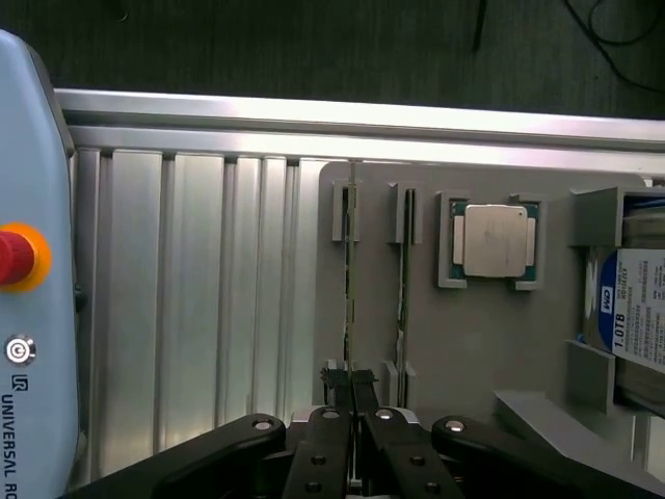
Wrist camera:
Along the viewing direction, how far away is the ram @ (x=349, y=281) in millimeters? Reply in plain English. Approximately 253 mm.
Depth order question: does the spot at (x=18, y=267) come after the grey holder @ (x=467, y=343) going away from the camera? No.
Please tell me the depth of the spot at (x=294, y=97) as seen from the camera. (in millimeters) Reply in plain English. It's roughly 1096 mm from the lens.
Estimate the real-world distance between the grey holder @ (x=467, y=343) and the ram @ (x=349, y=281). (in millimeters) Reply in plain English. That's roughly 84 mm.
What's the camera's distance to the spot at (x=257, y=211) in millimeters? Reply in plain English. Around 263 mm.
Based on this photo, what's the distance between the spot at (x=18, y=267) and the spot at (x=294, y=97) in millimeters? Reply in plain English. They're about 993 mm apart.
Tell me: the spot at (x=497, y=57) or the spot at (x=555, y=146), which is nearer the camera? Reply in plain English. That would be the spot at (x=555, y=146).
